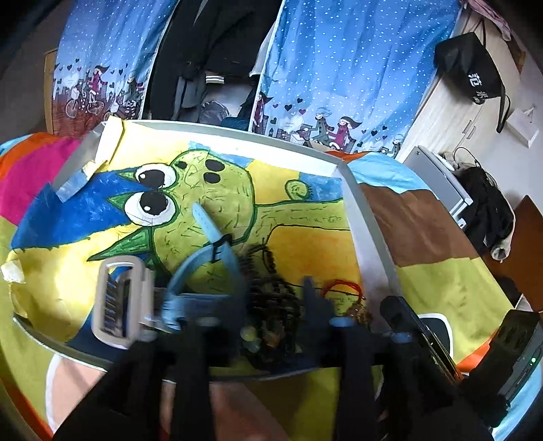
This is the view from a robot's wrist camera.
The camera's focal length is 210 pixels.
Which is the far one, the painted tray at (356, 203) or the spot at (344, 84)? It would be the spot at (344, 84).
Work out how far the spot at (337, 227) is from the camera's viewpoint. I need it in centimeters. The camera is 25.0 cm from the spot at (337, 227).
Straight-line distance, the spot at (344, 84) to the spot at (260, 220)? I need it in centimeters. About 70.5 cm, straight-line.
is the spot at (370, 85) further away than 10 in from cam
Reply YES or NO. YES
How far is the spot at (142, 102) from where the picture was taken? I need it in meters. 0.600 m, roughly.
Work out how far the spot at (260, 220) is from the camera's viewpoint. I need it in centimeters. About 21.4 cm.
